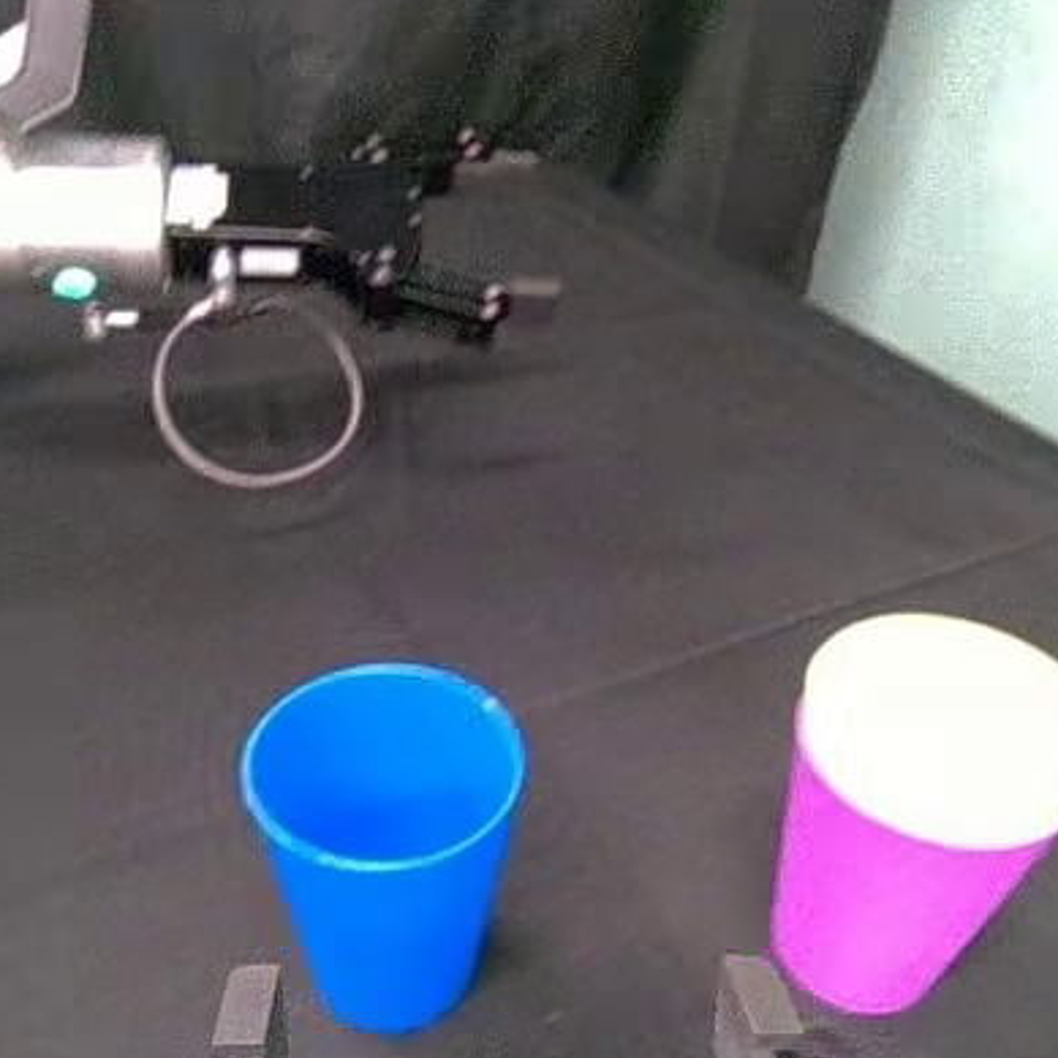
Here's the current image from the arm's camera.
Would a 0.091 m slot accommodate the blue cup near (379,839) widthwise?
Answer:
Yes
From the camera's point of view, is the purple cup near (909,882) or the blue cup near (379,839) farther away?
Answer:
The blue cup
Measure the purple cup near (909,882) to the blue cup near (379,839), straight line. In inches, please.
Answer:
Roughly 5.3 in
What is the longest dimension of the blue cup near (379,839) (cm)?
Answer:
Roughly 8.9 cm
